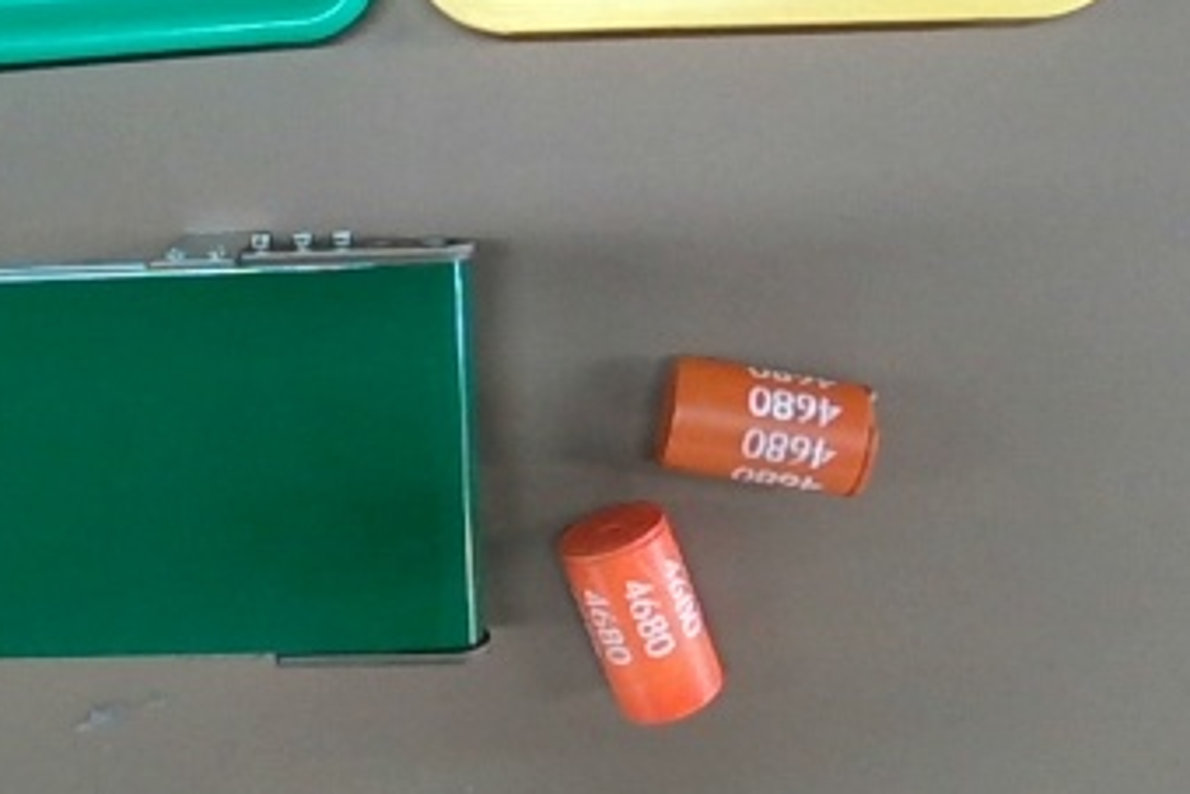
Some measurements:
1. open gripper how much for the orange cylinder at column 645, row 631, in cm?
around 4.4 cm
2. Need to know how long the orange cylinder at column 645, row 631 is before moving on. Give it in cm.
around 8.7 cm
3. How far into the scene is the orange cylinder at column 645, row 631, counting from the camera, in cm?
around 52.8 cm
